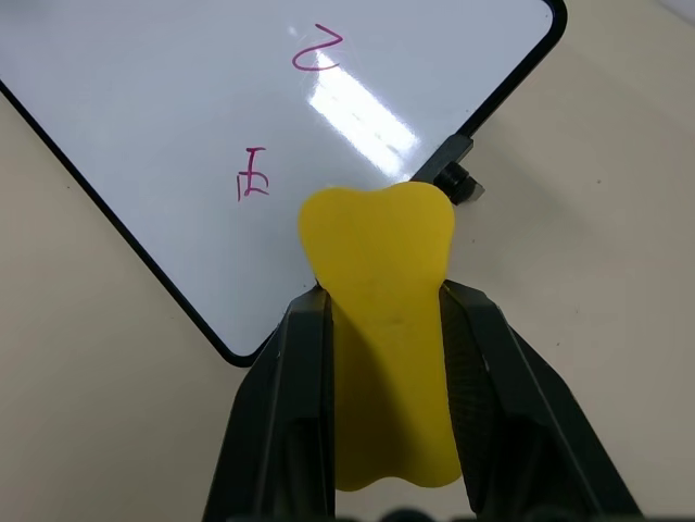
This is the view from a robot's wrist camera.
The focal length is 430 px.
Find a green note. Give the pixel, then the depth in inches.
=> not in view
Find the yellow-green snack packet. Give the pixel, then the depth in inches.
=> no yellow-green snack packet visible
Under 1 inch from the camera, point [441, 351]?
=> no
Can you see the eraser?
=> yes
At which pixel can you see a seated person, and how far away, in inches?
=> not in this picture
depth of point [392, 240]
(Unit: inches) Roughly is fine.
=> 4 inches
